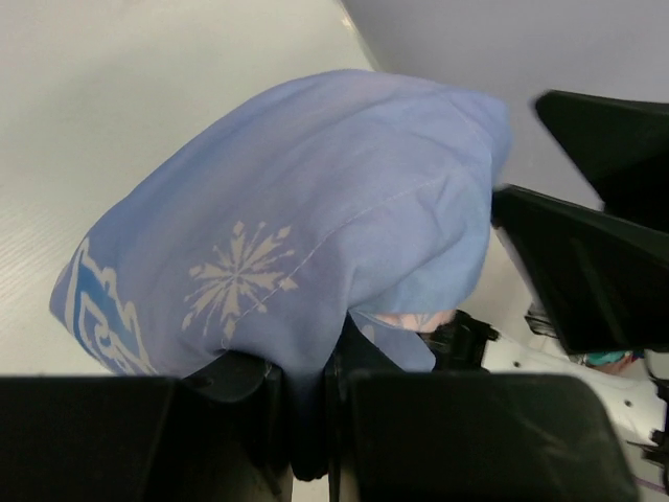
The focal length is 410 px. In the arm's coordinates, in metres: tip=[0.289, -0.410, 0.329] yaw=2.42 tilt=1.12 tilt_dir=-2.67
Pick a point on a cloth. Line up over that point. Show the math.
Cloth: at (332, 198)
Going straight down, the gripper lands at: (137, 301)
Error right in the picture ≈ -0.020 m, ignoring height (the point only appears right of the landing spot because of the viewpoint)
Error up in the picture ≈ 0.029 m
Picture right, in the arm's axes = (cos(yaw), sin(yaw)) = (cos(2.42), sin(2.42)) = (-0.751, 0.661)
Picture up, in the arm's axes = (-sin(yaw), cos(yaw)) = (-0.661, -0.751)
Move = error right × picture right + error up × picture up = -0.020 × (-0.751, 0.661) + 0.029 × (-0.661, -0.751) = (-0.004, -0.035) m
Target = tip + move = (0.289, -0.410) + (-0.004, -0.035) = (0.285, -0.445) m
Length of the move = √((-0.004)² + (-0.035)²) = 0.035 m
Lined up before the move (within 0.02 m)? 0.035 ≥ 0.02, so no
